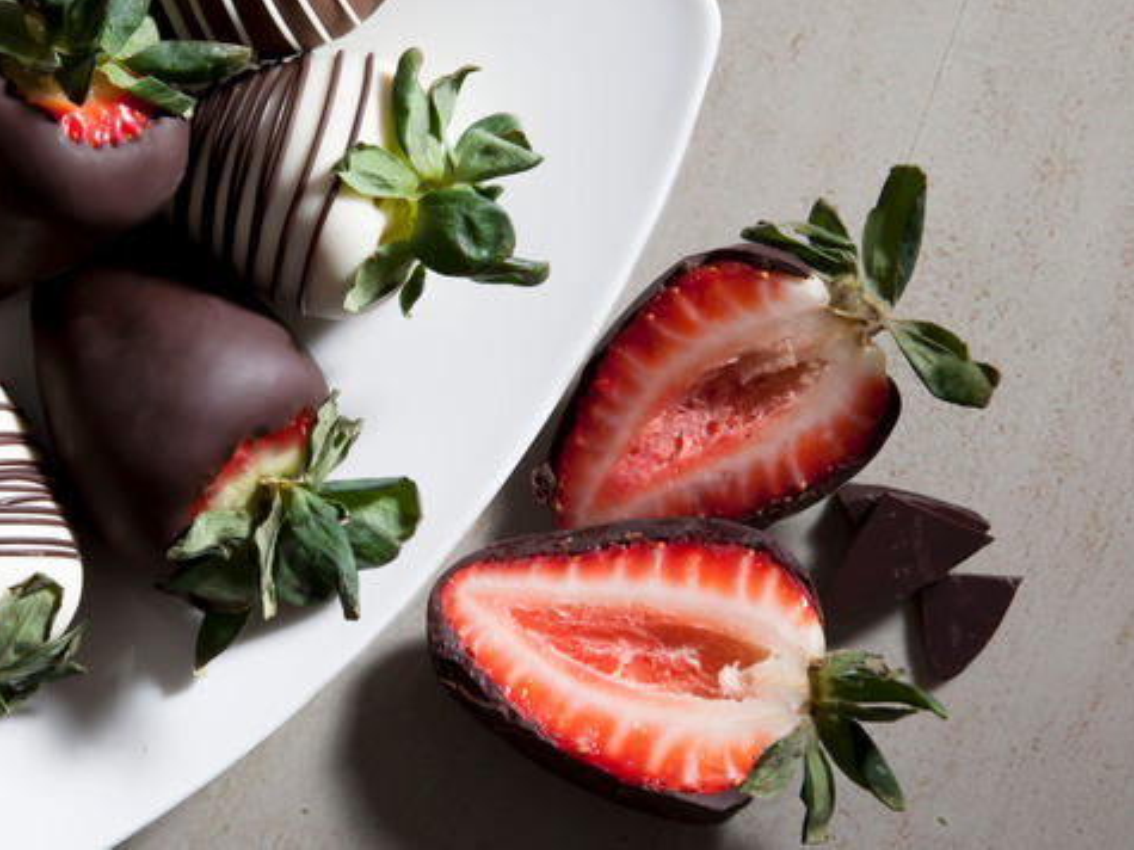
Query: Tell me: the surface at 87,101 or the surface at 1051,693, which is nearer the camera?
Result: surface at 87,101
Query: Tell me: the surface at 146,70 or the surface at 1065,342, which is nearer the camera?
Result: surface at 146,70
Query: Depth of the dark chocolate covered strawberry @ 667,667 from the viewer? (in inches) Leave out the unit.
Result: 12.1
